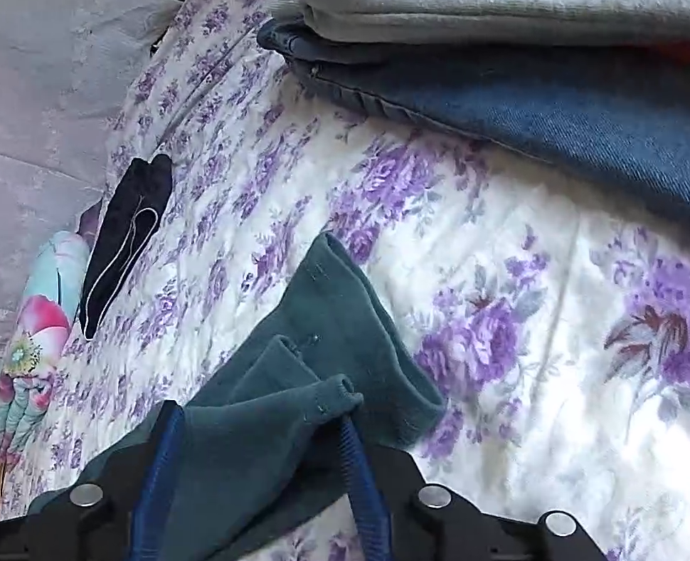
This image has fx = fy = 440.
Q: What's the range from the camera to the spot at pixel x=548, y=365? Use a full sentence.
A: The distance from the camera to the spot at pixel x=548, y=365 is 9.8 cm.
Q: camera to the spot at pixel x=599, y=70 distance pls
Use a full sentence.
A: Measured from the camera, the spot at pixel x=599, y=70 is 10.6 cm away.
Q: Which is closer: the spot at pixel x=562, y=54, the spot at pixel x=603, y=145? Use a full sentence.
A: Of the spot at pixel x=562, y=54 and the spot at pixel x=603, y=145, the camera is closer to the spot at pixel x=603, y=145.
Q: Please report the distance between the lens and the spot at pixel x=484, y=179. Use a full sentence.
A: From the lens, the spot at pixel x=484, y=179 is about 14.6 cm away.
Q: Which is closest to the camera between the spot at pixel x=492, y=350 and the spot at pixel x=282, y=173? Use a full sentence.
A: Depth-wise, of the spot at pixel x=492, y=350 and the spot at pixel x=282, y=173, the nearer is the spot at pixel x=492, y=350.
